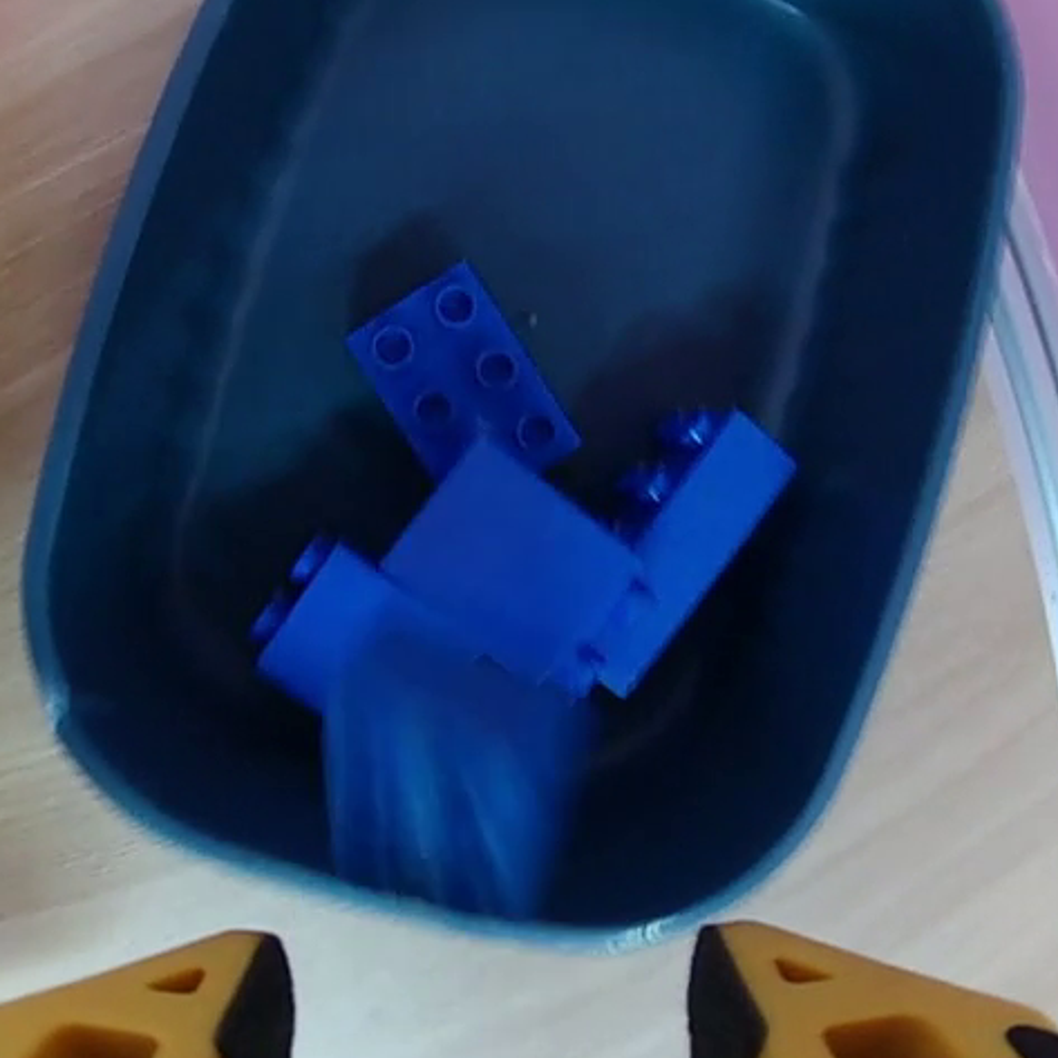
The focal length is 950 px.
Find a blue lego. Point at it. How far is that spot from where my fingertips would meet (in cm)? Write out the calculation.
Where the fingertips would meet: pixel (497, 975), depth ≈ 9.0 cm
Blue lego: pixel (450, 372), depth ≈ 20.3 cm
Forward = object depth − fingertip depth = 20.3 − 9.0 = 11.3 cm
Right of the fingertips ≈ -0.8 cm
Down from the fingertips ≈ -7.8 cm
Total distance = √(forward² + right² + down²) = √(11.3² + (-0.8)² + (-7.8)²) = 13.8 cm
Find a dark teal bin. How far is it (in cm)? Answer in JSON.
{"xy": [667, 65], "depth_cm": 22.0}
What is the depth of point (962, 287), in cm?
17.4
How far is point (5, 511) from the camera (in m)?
0.216
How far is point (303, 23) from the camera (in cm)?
19.3
